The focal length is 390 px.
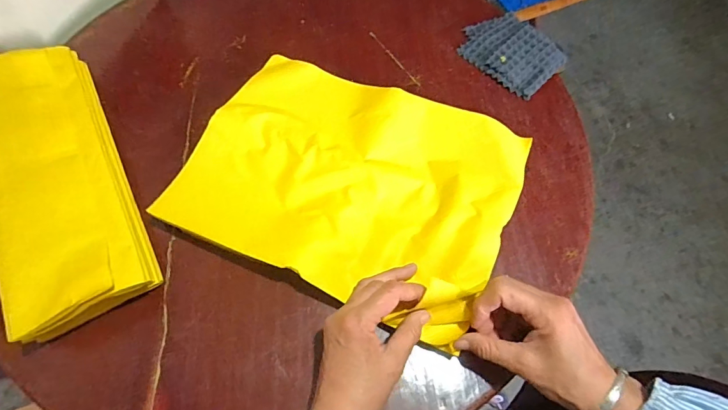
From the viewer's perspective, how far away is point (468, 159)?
17.64 inches

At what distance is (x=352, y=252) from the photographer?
0.404m

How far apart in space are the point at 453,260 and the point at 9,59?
570 millimetres

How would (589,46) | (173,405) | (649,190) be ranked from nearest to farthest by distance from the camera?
(173,405)
(649,190)
(589,46)

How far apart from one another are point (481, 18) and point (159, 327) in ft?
1.954

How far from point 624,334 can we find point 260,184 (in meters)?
0.899

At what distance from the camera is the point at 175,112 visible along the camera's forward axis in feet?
1.722

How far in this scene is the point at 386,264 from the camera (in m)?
0.403

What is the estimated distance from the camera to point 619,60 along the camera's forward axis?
1311 mm

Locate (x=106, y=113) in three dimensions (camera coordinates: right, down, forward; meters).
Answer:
(-0.334, -0.118, 0.510)

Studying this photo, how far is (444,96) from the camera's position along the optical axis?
0.536m

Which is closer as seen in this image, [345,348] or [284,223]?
[345,348]

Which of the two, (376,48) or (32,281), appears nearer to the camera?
(32,281)

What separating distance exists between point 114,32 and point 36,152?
256 millimetres

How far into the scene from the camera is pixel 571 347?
0.317 m

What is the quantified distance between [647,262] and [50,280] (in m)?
1.185

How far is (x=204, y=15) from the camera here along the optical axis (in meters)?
0.600

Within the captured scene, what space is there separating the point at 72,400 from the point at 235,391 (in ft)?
0.486

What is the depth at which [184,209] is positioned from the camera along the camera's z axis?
411 millimetres

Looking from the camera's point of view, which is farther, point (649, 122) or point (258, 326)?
point (649, 122)

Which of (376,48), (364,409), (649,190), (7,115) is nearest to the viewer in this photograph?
(364,409)

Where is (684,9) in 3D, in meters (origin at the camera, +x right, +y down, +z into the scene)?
(1.147, -0.701, 1.411)

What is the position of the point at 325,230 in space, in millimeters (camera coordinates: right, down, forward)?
(-40, 27, 411)
